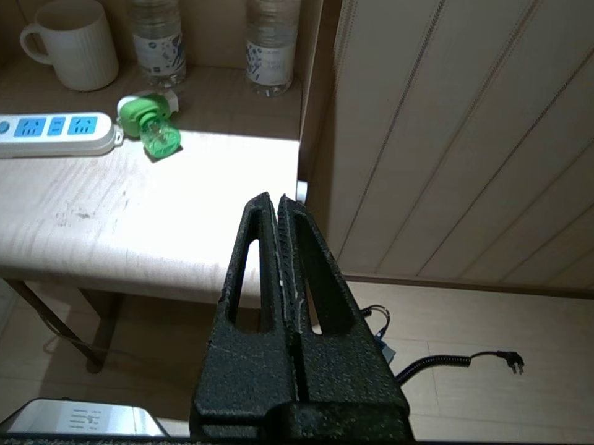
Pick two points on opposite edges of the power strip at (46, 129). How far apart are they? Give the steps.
Physical size ~ 5.7 cm
Edges: (46, 114), (47, 156)
Size in pixels = sqrt((47 - 46)**2 + (156 - 114)**2) = 42 px
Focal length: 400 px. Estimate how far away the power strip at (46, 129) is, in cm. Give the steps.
Distance = focal length * physical size / size in pixels = 400 * 5.7 / 42 = 54.3 cm
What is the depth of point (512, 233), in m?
0.893
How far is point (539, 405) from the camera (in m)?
1.031
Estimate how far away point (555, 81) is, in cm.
55.2
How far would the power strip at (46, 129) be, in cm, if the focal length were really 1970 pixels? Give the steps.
Distance = focal length * physical size / size in pixels = 1970 * 5.7 / 42 = 267.4 cm
